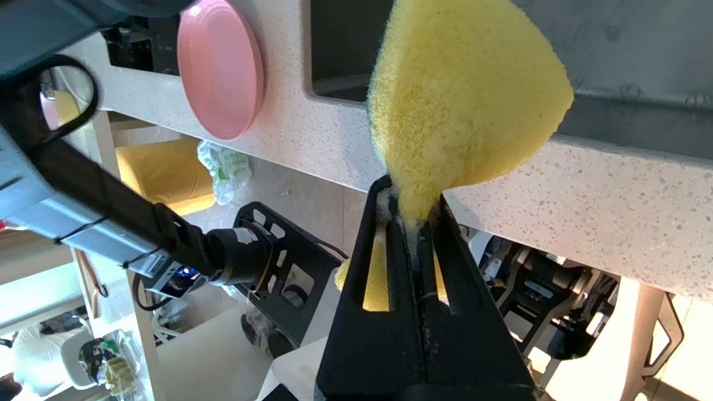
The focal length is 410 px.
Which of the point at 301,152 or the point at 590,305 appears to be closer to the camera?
the point at 301,152

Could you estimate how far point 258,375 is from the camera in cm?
192.7

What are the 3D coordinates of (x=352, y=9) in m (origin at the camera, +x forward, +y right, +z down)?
(0.547, -0.005, -0.255)

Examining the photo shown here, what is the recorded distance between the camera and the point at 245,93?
22.96 inches

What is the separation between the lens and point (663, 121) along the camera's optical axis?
0.37 metres

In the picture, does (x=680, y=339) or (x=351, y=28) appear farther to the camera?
(x=680, y=339)

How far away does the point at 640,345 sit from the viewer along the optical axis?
0.91 m

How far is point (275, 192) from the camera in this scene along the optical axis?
208.9 cm

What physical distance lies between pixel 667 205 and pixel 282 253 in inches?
19.85

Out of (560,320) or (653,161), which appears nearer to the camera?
(653,161)

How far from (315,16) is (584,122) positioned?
335 mm

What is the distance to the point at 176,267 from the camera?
520 millimetres

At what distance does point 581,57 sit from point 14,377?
181.46 inches

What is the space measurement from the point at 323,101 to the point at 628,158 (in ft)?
1.09

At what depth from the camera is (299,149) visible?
0.56m

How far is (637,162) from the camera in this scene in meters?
0.30

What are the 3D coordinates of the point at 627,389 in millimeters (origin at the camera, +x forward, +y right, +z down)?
(941, 645, 449)

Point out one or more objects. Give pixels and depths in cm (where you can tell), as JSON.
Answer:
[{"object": "pink plate", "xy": [221, 65], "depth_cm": 60.9}, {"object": "yellow-and-green sponge", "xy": [465, 85]}]
